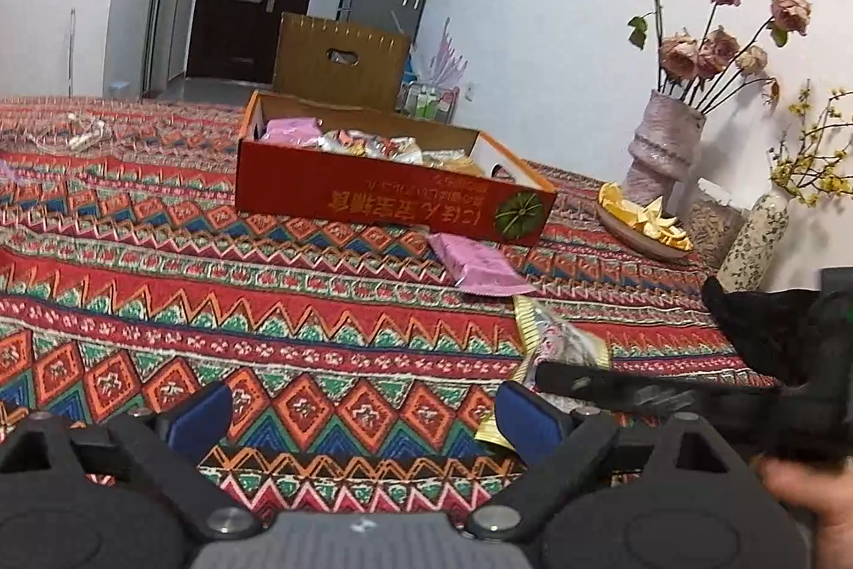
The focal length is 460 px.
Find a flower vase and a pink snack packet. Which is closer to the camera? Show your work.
Flower vase: pixel (665, 142), depth ≈ 67.9 cm
Pink snack packet: pixel (482, 268), depth ≈ 36.7 cm
Comparison: 36.7 < 67.9
Closer to the camera: pink snack packet
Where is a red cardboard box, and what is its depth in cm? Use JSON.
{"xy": [278, 181], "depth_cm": 39.3}
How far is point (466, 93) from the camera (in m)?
1.98
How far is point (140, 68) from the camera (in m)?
2.90
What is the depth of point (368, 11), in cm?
270.6
